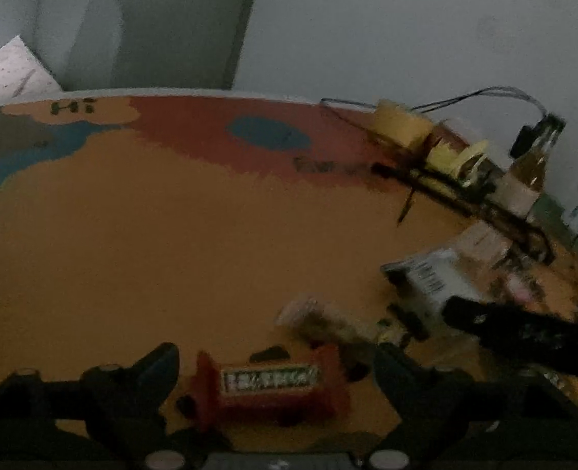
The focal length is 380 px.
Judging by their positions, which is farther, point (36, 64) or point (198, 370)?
point (36, 64)

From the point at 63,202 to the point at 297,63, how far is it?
4.457 ft

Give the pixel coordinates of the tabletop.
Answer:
(159, 243)

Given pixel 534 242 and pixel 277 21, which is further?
pixel 277 21

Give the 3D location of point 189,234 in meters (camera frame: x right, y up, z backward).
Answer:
(-0.064, 0.001, -0.242)

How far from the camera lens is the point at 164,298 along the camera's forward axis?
195 millimetres

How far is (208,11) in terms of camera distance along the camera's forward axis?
1628mm

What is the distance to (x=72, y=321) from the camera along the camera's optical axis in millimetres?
165

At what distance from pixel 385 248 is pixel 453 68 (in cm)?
75.6

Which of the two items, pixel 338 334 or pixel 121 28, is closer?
pixel 338 334

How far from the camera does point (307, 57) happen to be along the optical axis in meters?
1.34

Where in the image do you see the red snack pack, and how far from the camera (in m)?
(269, 387), 0.153 m

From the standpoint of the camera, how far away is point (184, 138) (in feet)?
1.15

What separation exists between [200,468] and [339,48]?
132.9 centimetres

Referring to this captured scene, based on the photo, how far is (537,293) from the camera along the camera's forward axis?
30.9 cm

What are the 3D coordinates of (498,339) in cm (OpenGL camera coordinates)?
(9.3, -4.4, -14.7)

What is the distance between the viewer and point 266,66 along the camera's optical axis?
5.310ft

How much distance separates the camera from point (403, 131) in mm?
463

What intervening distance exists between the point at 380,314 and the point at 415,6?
3.241 ft
